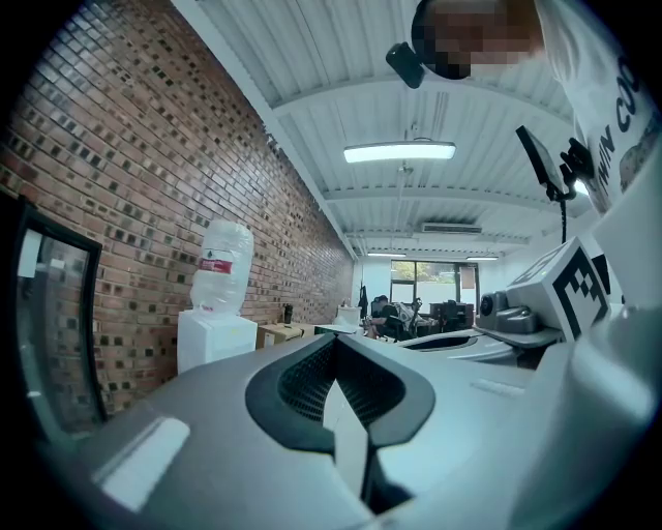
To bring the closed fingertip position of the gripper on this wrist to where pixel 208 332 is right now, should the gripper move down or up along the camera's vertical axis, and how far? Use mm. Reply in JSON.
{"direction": "down", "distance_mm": 213}

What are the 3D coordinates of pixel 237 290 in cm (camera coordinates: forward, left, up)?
(64.7, 44.1, -13.2)

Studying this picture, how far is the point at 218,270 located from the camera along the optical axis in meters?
0.581

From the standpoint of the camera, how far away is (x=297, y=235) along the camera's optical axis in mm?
1864

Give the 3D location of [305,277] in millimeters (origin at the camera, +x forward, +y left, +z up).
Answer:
(2119, 380, -225)

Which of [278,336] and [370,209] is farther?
[370,209]

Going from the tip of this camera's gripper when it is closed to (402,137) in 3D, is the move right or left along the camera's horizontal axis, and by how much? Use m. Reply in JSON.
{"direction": "right", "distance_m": 0.833}

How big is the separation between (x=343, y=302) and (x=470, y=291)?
419.9cm

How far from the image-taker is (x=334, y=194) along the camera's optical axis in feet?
8.819

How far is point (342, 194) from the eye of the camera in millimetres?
2645

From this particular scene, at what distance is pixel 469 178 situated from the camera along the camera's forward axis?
5.960 feet

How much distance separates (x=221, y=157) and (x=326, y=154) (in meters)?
1.537

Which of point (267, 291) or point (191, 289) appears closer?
point (191, 289)

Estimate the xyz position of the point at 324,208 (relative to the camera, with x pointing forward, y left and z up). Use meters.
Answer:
(2.618, 0.155, 0.919)

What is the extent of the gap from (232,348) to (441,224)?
3.800 m

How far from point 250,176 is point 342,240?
115.17 inches

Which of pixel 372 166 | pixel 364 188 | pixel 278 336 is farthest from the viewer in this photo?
pixel 364 188

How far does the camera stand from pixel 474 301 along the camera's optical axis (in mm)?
4020

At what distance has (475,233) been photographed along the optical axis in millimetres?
2653

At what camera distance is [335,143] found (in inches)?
68.78

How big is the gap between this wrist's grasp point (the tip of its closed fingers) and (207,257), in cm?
73.3

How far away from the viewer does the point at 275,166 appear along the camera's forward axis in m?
1.357

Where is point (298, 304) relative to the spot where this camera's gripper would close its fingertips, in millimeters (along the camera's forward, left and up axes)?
(1837, 457, -505)

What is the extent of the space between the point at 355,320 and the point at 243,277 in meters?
3.447

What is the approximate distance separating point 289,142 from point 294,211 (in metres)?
0.803

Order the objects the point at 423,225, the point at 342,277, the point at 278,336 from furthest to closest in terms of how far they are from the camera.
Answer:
the point at 342,277, the point at 423,225, the point at 278,336

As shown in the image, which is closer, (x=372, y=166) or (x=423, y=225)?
(x=372, y=166)
